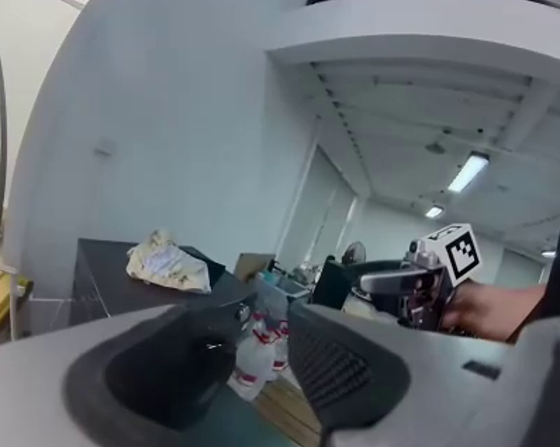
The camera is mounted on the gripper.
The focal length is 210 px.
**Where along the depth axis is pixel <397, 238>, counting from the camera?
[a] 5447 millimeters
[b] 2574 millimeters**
a

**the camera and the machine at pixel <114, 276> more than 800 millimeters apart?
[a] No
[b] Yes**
a

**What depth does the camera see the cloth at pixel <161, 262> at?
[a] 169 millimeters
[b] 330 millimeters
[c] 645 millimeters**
c

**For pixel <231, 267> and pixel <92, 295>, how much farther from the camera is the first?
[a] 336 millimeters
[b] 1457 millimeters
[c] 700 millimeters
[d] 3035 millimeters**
b

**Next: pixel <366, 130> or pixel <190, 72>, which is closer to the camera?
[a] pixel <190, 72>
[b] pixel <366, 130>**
a

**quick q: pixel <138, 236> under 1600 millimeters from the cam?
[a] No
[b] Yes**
b

